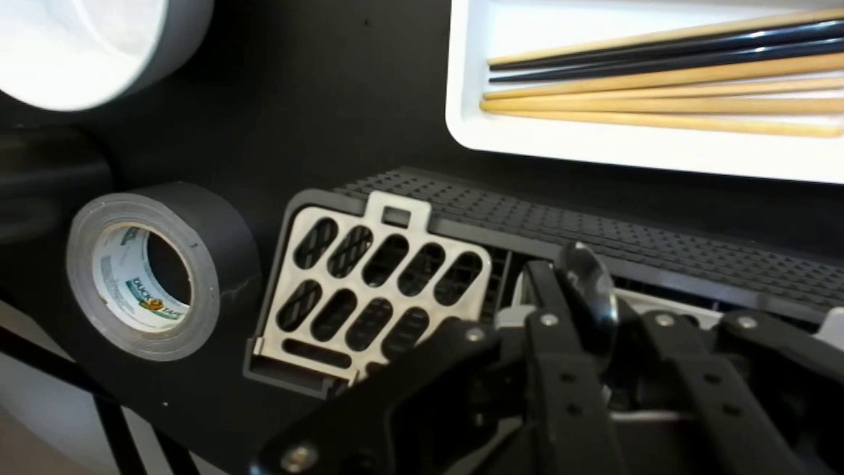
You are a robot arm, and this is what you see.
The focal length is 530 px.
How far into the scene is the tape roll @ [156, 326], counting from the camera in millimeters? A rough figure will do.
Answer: The tape roll @ [156, 326] sits about 377 mm away.
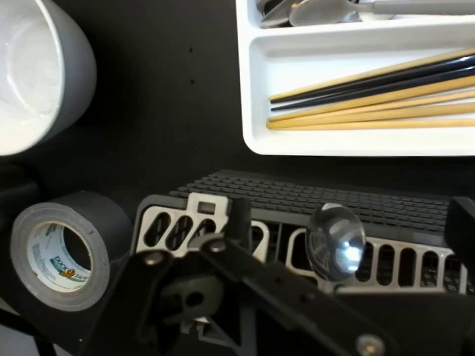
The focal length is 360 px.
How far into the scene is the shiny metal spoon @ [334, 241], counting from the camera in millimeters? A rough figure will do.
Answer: The shiny metal spoon @ [334, 241] sits about 172 mm away.
